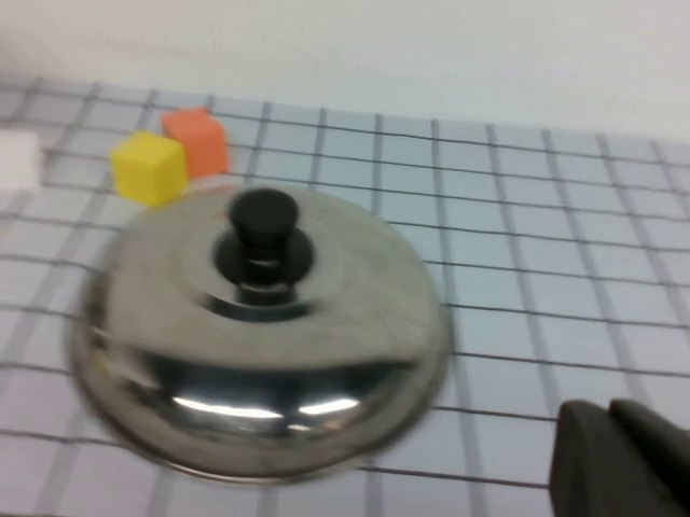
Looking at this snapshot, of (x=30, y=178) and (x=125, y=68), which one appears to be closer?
(x=30, y=178)

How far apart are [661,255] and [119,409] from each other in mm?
377

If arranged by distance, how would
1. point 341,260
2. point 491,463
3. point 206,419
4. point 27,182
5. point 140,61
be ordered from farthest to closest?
point 140,61, point 27,182, point 341,260, point 491,463, point 206,419

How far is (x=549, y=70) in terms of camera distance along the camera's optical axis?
559 mm

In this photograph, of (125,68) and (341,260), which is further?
(125,68)

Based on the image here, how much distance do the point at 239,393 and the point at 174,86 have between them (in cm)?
36.6

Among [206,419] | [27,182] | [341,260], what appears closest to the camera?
[206,419]

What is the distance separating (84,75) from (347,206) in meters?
0.303

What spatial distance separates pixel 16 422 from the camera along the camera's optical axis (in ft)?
1.054

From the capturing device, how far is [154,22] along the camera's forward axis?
54.1 centimetres

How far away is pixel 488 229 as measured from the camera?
0.475 meters

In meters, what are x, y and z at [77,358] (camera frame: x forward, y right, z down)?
(0.343, -0.138, 0.045)

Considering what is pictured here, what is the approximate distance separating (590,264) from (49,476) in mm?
357

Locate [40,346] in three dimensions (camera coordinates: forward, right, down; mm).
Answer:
(358, -164, 40)

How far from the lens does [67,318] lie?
374mm

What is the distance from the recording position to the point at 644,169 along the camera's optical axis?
56.0 cm

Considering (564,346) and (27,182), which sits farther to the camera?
(27,182)

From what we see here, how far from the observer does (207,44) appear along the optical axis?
55.2 centimetres

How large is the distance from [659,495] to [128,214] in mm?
415

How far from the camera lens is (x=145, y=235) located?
36.9 cm

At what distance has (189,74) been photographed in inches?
22.45

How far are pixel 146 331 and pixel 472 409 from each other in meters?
0.175

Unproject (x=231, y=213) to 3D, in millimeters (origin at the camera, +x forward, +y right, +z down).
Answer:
(332, -57, -30)
